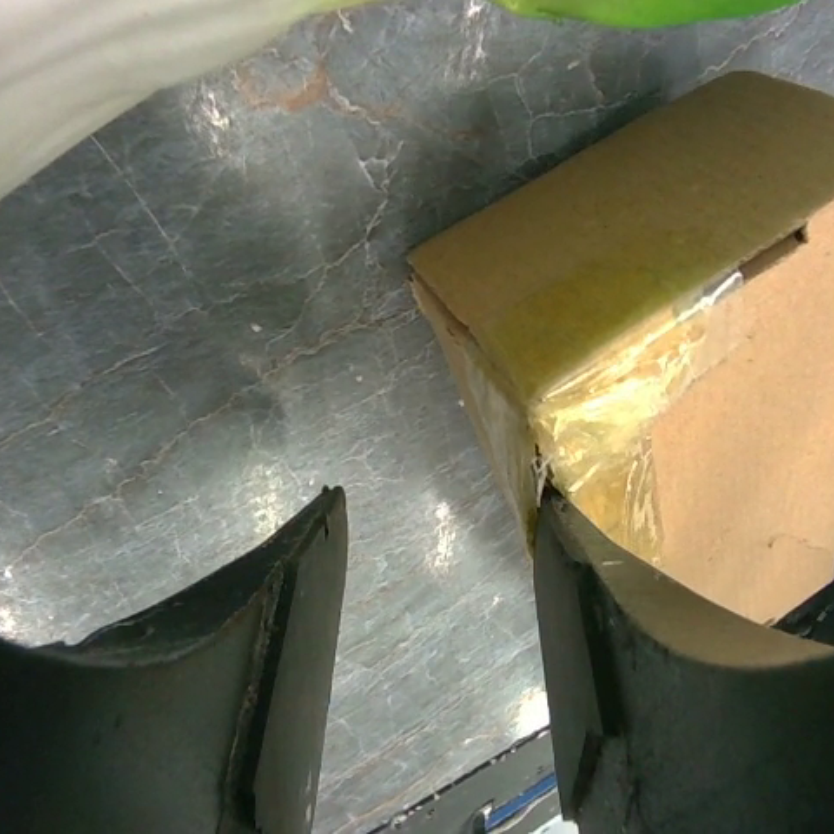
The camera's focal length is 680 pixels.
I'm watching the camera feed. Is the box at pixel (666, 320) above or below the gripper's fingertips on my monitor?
Above.
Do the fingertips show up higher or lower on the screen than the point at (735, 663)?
Higher.
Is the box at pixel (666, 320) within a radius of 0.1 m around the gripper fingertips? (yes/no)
Yes.
